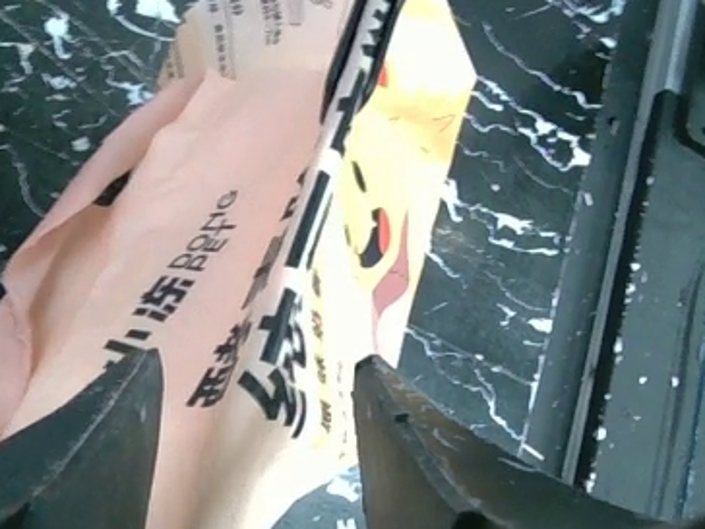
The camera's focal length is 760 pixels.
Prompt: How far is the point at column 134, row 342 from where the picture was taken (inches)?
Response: 7 inches.

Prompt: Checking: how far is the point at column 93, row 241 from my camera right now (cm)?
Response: It's 23 centimeters away.

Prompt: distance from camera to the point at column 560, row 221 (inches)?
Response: Estimated at 17 inches.

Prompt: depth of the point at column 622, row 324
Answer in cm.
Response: The depth is 44 centimeters.

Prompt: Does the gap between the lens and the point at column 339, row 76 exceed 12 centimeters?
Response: yes

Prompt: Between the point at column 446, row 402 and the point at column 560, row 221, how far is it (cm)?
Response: Roughly 13 centimeters.

